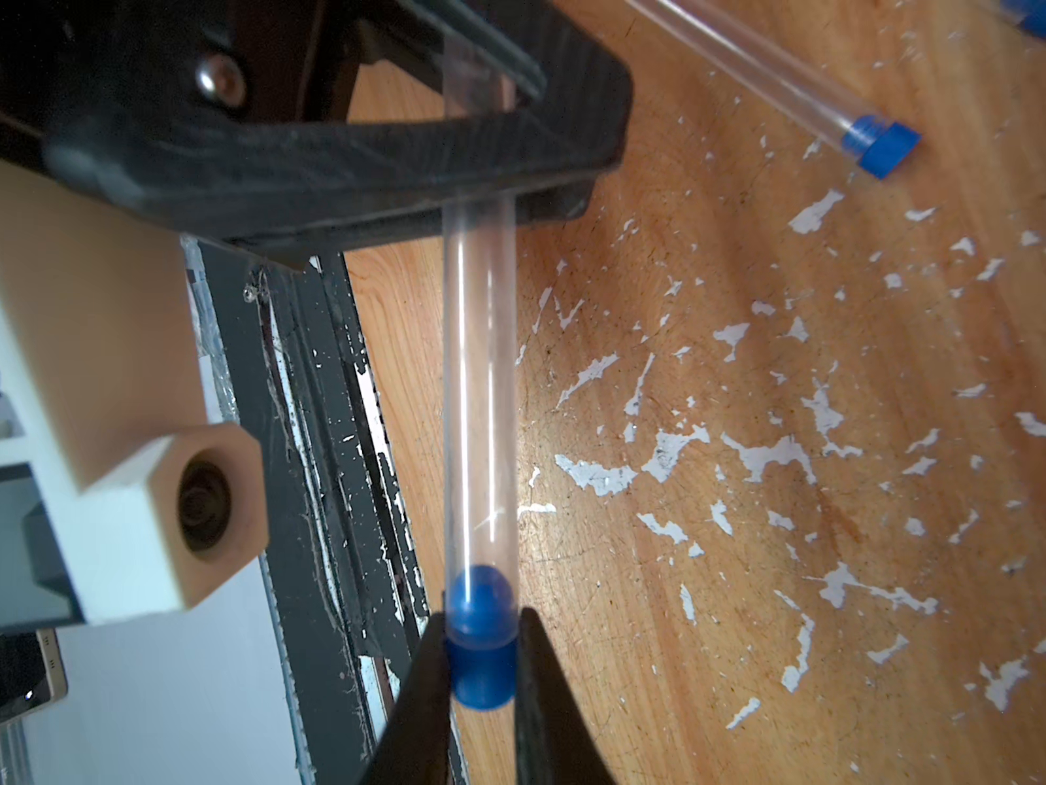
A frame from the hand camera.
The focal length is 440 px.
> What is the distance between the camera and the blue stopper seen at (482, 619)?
In this image, the depth of the blue stopper seen at (482, 619) is roughly 8.3 cm.
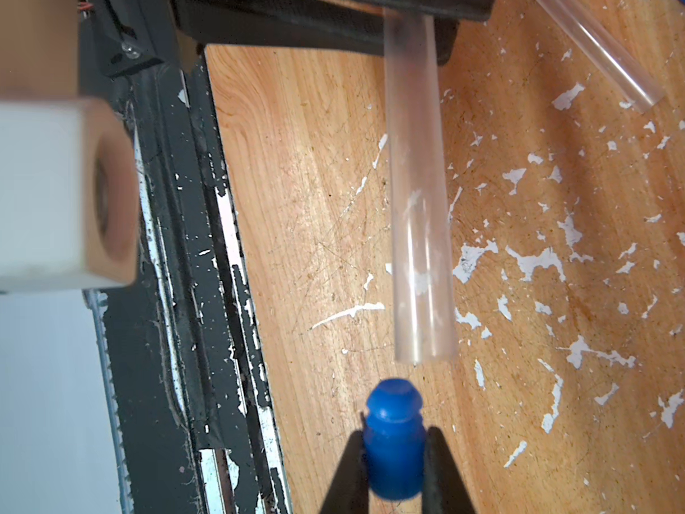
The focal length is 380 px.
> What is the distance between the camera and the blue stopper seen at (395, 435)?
In this image, the depth of the blue stopper seen at (395, 435) is roughly 8.6 cm.
